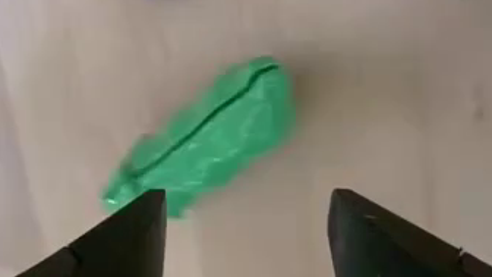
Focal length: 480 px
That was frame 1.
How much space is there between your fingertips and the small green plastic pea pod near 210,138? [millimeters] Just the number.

50

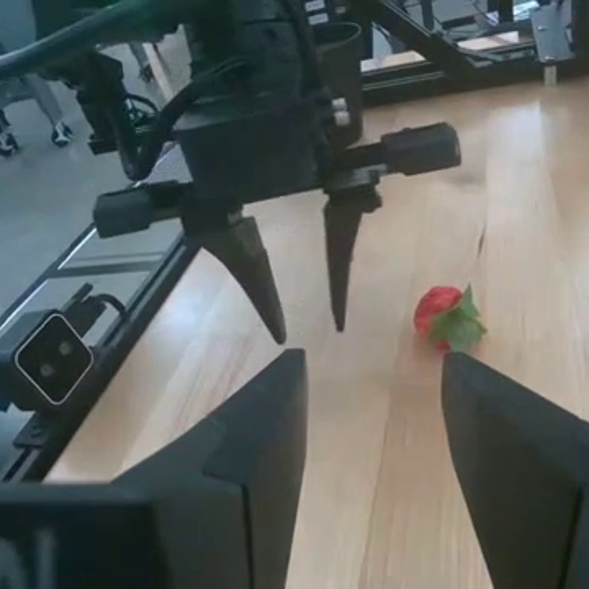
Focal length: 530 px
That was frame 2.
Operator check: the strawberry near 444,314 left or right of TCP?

right

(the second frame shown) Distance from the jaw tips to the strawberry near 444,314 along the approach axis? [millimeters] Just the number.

169

